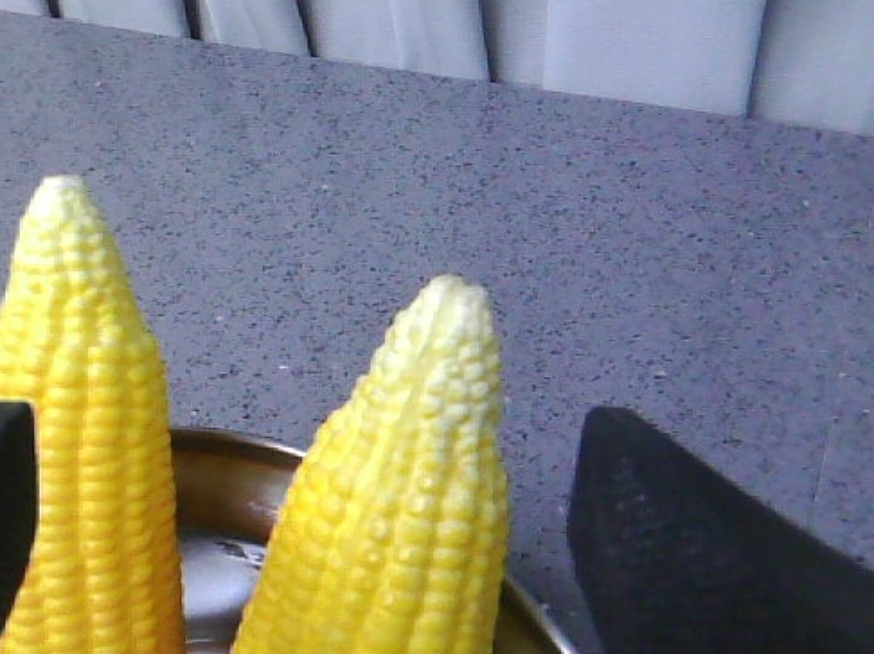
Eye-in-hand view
**Question:** How much more must the gripper move forward for its fingers to be level with the corn seen at (371,608)? Roughly is fine.
**Answer:** 1 inch in the pointing direction.

**Question:** Report the horizontal and vertical correction that brings the gripper in line with the corn seen at (371,608). Roughly is fine.
**Answer:** Go 0 inches right and 2 inches down.

